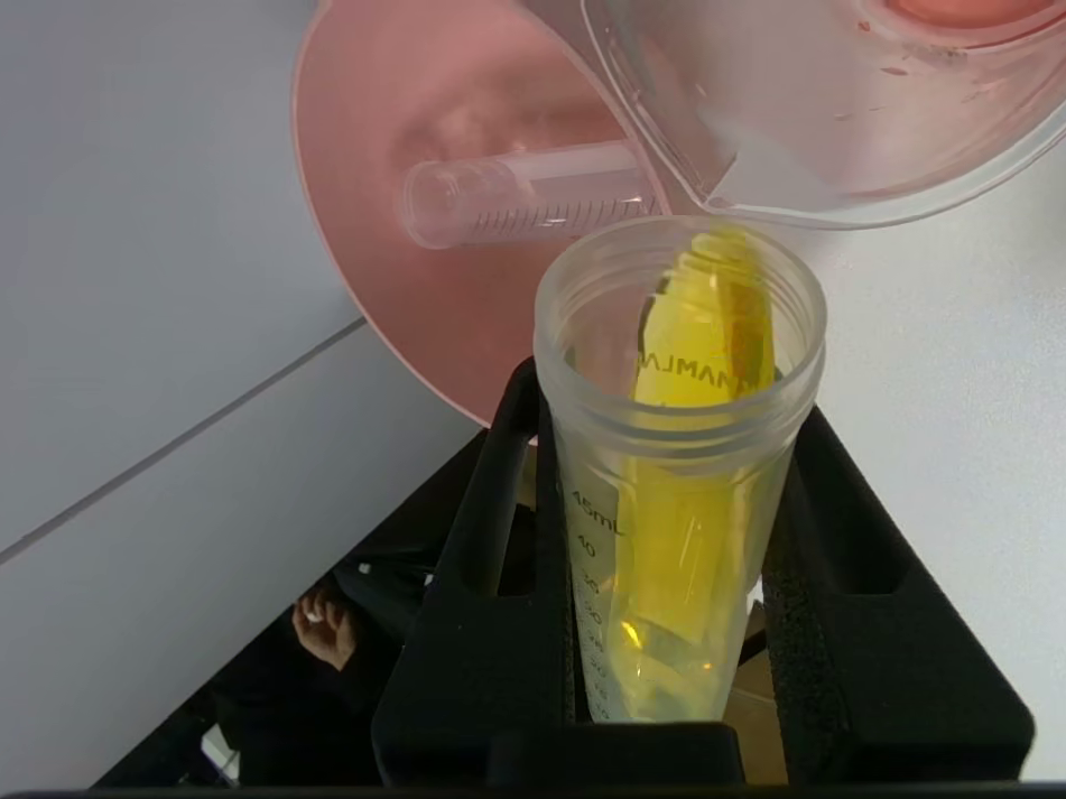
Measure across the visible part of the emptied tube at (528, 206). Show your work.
Real span ≈ 3.1 cm
Edge pixels: (522, 151), (532, 240)
Apparent span = √((532 - 522)² + (240 - 151)²) = 90 px
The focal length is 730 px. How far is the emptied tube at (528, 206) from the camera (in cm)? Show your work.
Depth = focal length · real span / apparent span = 730 · 3.1 / 90 = 25.1 cm
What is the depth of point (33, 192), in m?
0.24
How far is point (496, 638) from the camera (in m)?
0.07
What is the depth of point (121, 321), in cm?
29.3
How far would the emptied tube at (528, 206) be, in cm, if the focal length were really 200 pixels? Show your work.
Depth = focal length · real span / apparent span = 200 · 3.1 / 90 = 6.9 cm
